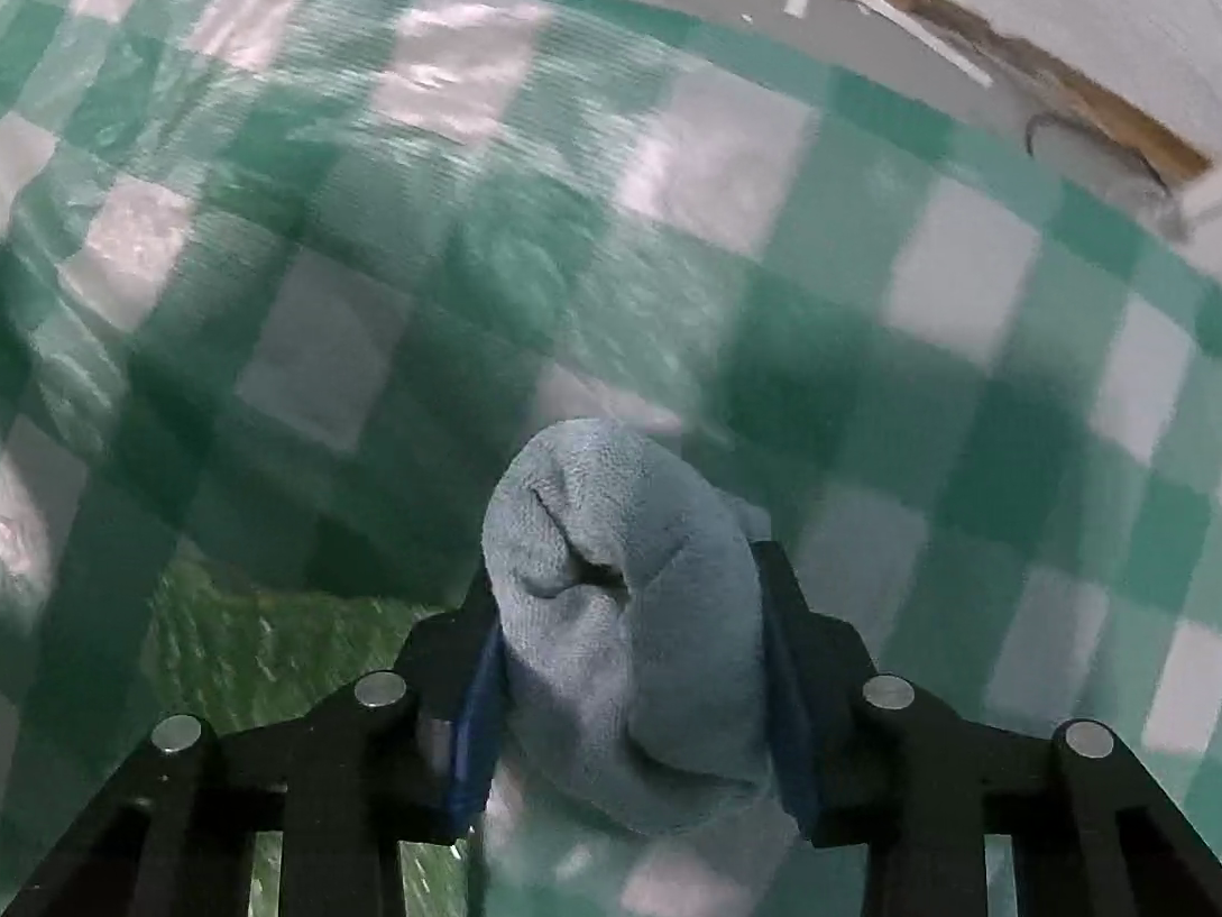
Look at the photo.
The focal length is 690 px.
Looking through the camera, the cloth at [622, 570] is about 9 cm away.
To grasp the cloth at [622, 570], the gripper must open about 4 cm.
